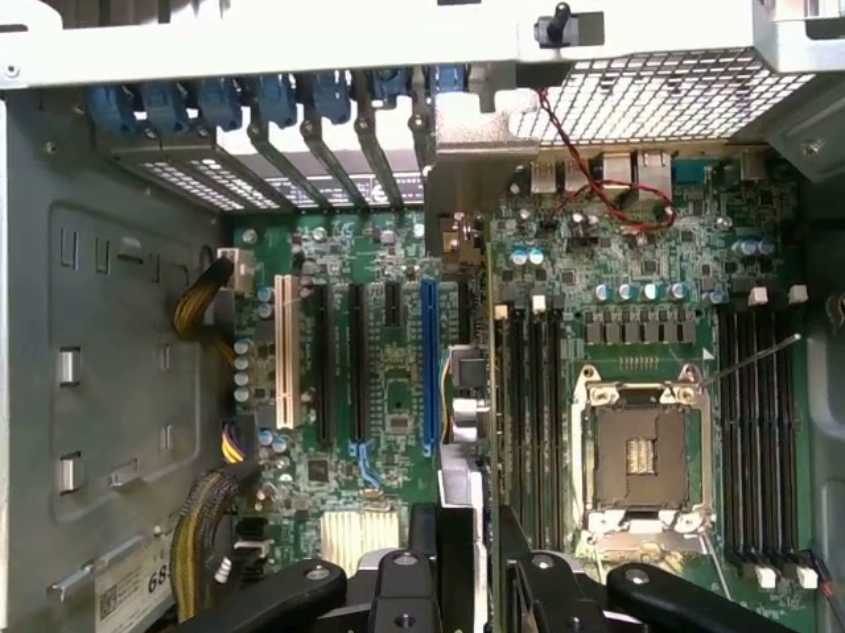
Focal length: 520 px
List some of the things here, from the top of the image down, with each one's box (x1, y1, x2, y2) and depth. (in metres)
- blue plastic clip: [429, 65, 467, 96], 0.176 m
- blue plastic clip: [370, 67, 411, 108], 0.183 m
- blue plastic clip: [310, 71, 351, 125], 0.179 m
- blue plastic clip: [251, 74, 298, 129], 0.180 m
- blue plastic clip: [197, 78, 243, 131], 0.182 m
- blue plastic clip: [140, 82, 190, 135], 0.182 m
- blue plastic clip: [86, 86, 140, 136], 0.184 m
- green computer motherboard: [234, 160, 815, 632], 0.302 m
- black yellow cable bundle: [172, 257, 235, 365], 0.239 m
- blue expansion slot: [420, 280, 441, 456], 0.297 m
- black expansion slot: [384, 281, 401, 327], 0.295 m
- black memory slot: [349, 284, 368, 443], 0.297 m
- black memory slot: [313, 285, 337, 443], 0.299 m
- black memory slot: [718, 309, 743, 557], 0.283 m
- black memory slot: [755, 310, 780, 564], 0.280 m
- black memory slot: [737, 311, 762, 560], 0.281 m
- black memory slot: [775, 313, 799, 554], 0.281 m
- black memory slot: [527, 315, 549, 547], 0.290 m

